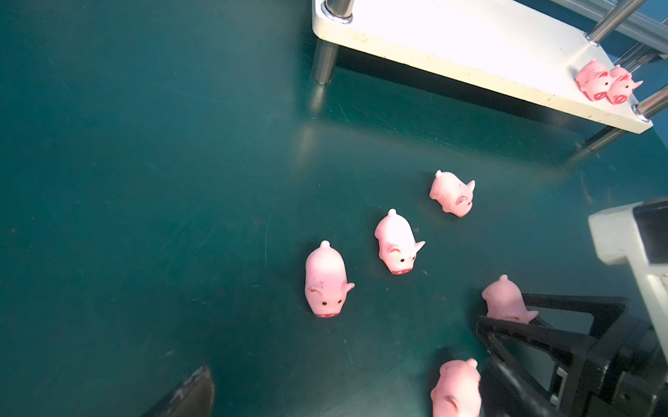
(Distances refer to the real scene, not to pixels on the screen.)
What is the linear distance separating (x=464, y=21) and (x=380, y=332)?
344mm

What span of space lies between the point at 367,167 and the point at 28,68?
0.915ft

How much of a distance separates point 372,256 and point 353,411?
0.106 meters

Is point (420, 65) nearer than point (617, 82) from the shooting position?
Yes

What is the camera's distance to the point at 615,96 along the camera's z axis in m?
0.344

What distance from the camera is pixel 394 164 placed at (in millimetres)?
282

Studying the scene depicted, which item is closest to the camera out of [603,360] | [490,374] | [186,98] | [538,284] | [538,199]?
[490,374]

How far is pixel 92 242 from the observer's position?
17.9cm

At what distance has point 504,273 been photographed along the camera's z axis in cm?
26.1

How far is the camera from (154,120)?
228 mm

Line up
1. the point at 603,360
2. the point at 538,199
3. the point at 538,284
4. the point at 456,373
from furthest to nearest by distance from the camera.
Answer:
1. the point at 538,199
2. the point at 538,284
3. the point at 456,373
4. the point at 603,360

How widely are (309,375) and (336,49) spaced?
275 millimetres

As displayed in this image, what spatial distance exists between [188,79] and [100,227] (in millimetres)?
143

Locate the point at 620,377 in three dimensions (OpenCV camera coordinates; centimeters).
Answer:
(16.3, 8.9, 13.9)

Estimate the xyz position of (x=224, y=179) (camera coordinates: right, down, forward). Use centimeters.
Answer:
(-8.9, -2.1, 22.2)

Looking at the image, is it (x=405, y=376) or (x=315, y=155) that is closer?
(x=405, y=376)

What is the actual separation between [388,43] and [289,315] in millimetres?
246

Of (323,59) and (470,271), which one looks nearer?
(470,271)

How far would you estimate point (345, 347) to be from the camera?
0.191 metres

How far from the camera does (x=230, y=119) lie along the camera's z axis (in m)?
0.250

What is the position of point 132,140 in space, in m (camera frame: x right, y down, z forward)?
(-0.155, -0.049, 0.216)

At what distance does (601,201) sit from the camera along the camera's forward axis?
365 millimetres

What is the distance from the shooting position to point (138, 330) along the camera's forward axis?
16.5 centimetres
